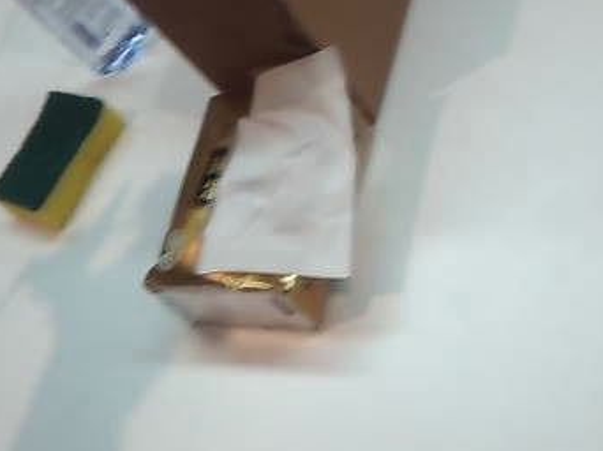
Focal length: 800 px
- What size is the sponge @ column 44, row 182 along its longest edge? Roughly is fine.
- 11 cm.
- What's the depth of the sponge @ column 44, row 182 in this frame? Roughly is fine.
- 62 cm.
